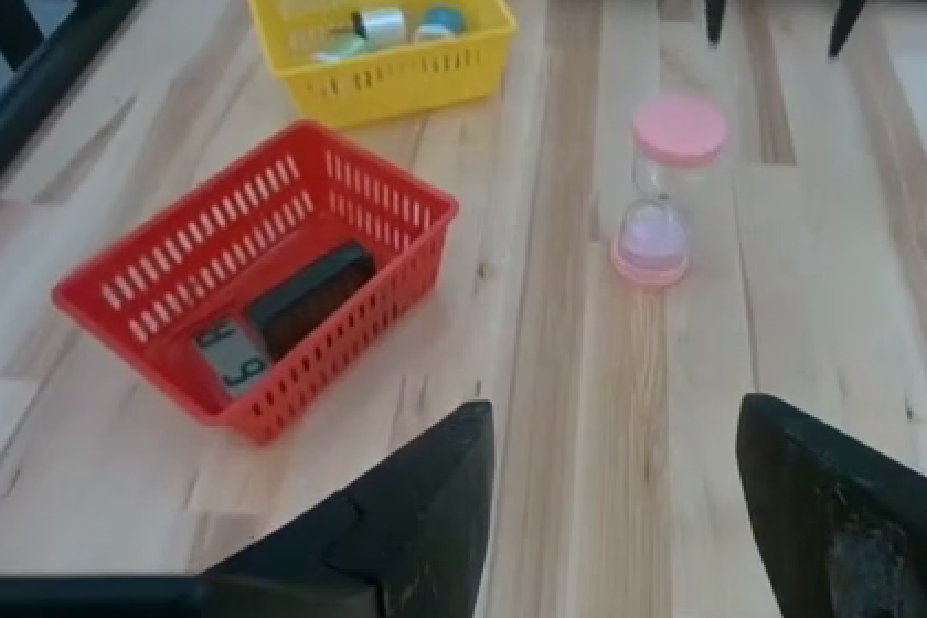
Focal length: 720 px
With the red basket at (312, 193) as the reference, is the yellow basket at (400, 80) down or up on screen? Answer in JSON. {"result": "up"}
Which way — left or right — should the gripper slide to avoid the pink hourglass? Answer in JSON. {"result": "left"}
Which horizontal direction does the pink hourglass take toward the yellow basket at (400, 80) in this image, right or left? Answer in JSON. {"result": "left"}
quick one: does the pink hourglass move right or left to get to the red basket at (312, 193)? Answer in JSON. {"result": "left"}
